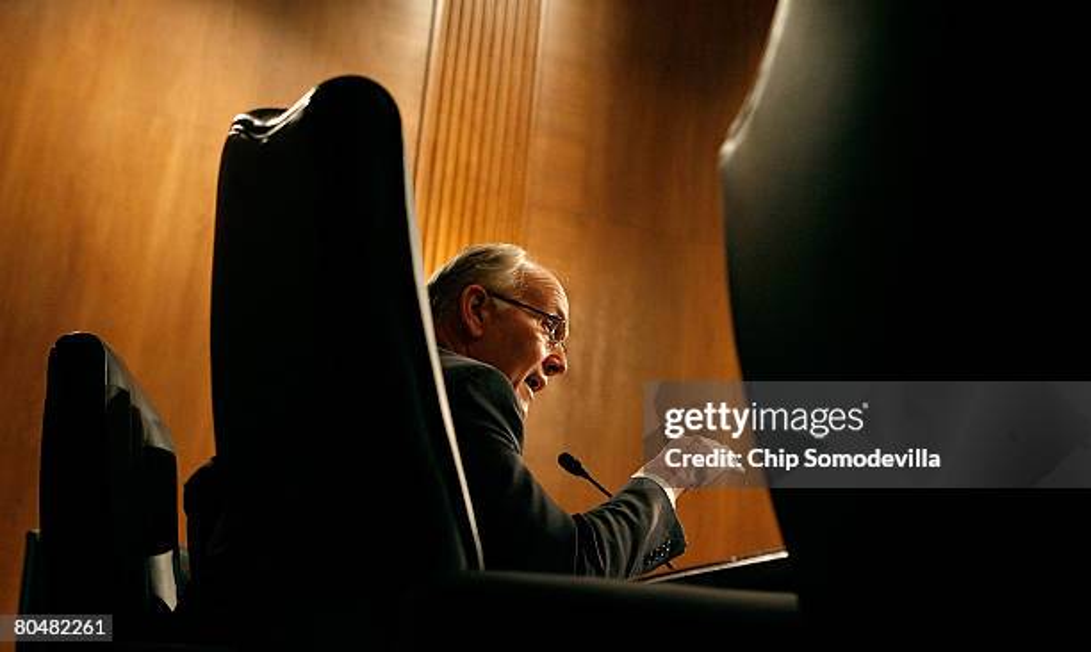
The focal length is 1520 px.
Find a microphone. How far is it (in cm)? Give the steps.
Pixel: (585, 474)
Edges: (562, 453), (672, 565)
Size in the image = sqrt((672 - 562)**2 + (565 - 453)**2) = 157 px
Actual size ~ 24.4 cm
Distance = focal length * actual size / size in the image = 1520 * 24.4 / 157 = 236.2 cm
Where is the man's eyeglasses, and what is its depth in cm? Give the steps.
Pixel: (546, 317)
Edges: (487, 291), (567, 348)
Size in the image = sqrt((567 - 487)**2 + (348 - 291)**2) = 98 px
Actual size ~ 14.5 cm
Distance = focal length * actual size / size in the image = 1520 * 14.5 / 98 = 224.9 cm
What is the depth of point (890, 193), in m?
1.048
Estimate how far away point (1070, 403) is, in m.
1.013
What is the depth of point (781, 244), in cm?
108.9
